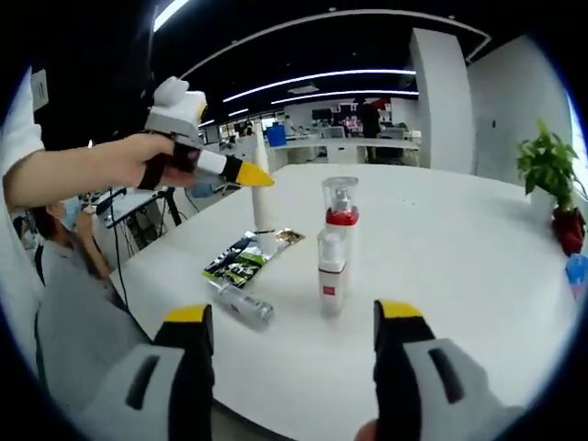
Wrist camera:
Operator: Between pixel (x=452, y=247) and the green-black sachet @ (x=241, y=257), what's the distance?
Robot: It comes to 44.6 centimeters.
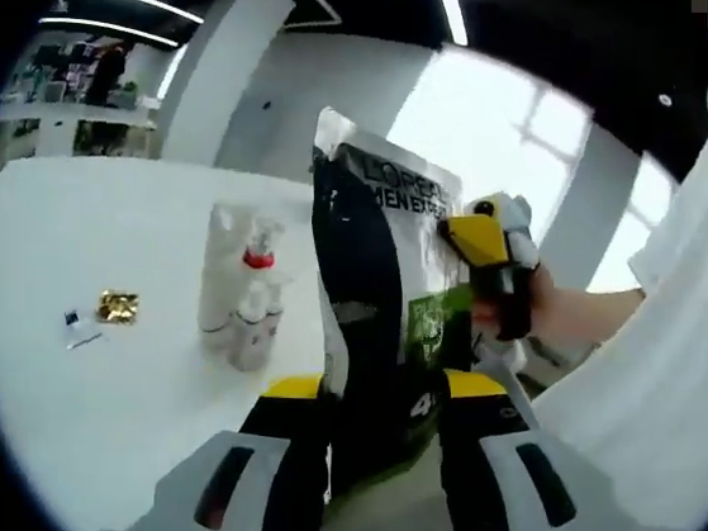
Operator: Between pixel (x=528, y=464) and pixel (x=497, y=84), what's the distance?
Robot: It comes to 283.2 centimeters.
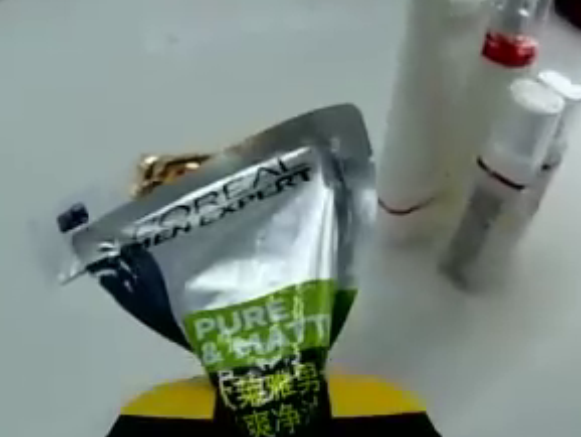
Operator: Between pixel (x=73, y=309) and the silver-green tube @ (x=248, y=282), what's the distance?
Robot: It comes to 15.2 centimeters.
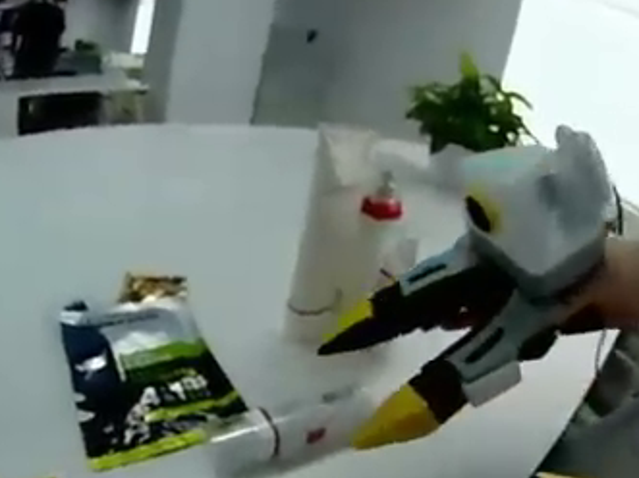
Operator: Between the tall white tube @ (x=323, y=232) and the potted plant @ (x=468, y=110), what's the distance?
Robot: It comes to 90.4 centimeters.
